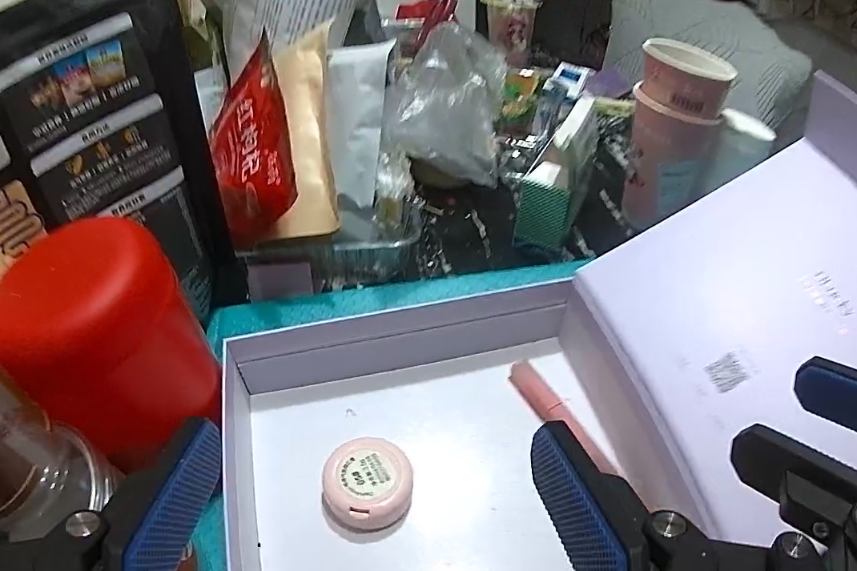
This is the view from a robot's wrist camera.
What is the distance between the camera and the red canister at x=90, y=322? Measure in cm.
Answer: 17.5cm
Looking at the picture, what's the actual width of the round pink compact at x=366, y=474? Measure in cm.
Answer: 4.7cm
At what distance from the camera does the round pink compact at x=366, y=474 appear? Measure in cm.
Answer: 24.9cm
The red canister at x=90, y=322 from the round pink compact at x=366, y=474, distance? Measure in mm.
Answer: 157mm
